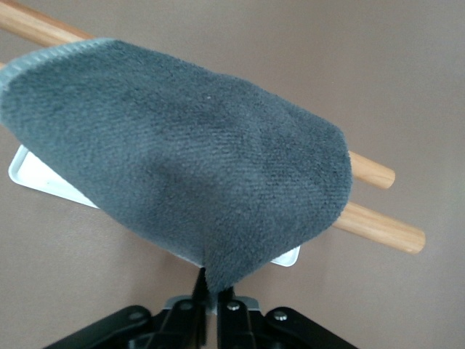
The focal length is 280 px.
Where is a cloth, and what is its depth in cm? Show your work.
Pixel: (181, 161)
Endpoints: (54, 47), (312, 238)
Apparent span = √((312 − 54)² + (238 − 47)²) = 321 px
Physical span ≈ 12.8 cm
Depth = focal length × physical span ÷ apparent span = 280 × 12.8 ÷ 321 = 11.2 cm
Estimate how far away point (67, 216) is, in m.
0.214
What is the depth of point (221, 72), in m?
0.269
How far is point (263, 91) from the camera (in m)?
0.131
